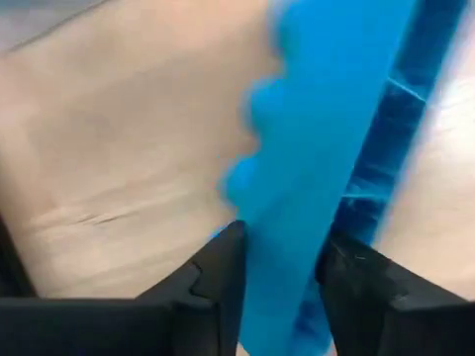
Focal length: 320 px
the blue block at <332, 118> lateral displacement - right: 1.1 centimetres
